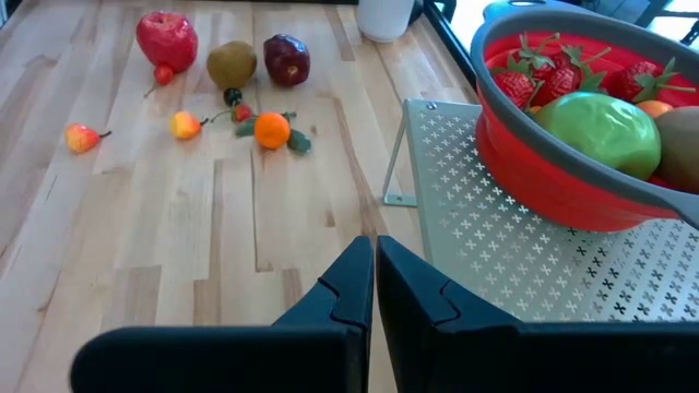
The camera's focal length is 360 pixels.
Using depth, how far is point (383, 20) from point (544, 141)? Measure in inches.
19.6

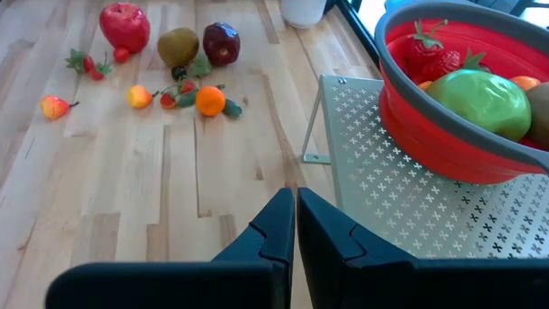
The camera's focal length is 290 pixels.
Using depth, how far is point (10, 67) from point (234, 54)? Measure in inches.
14.1

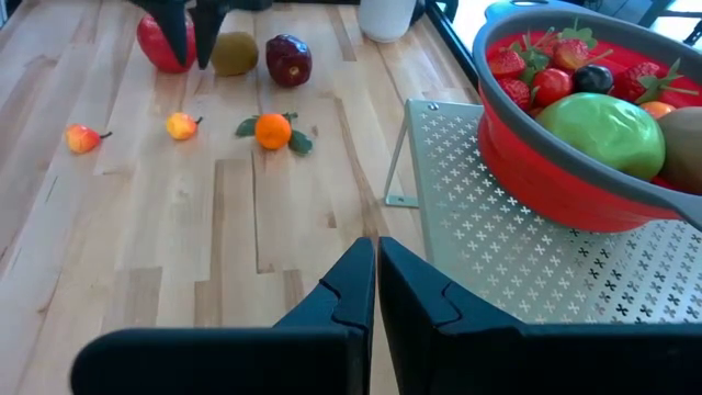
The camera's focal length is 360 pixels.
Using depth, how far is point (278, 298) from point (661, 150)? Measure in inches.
12.1

